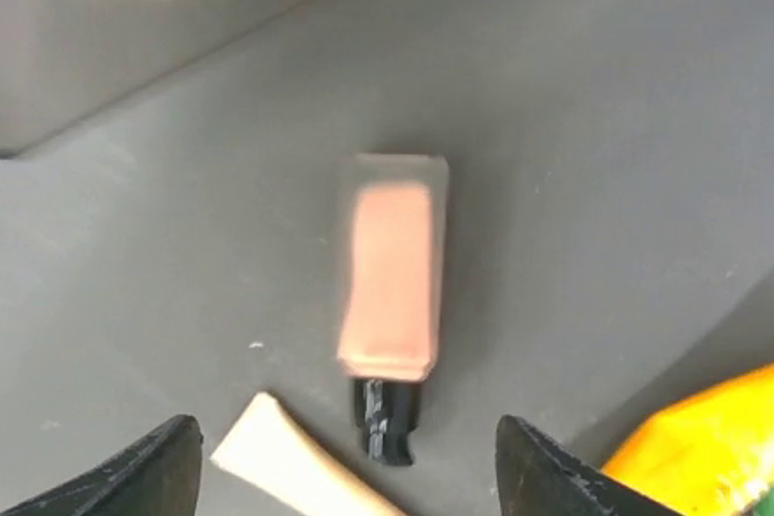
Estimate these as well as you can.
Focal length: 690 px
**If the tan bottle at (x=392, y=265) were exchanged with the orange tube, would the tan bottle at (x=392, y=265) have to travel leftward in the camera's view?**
No

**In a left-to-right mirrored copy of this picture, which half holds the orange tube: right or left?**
Left

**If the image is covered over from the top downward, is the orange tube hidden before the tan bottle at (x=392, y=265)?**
No

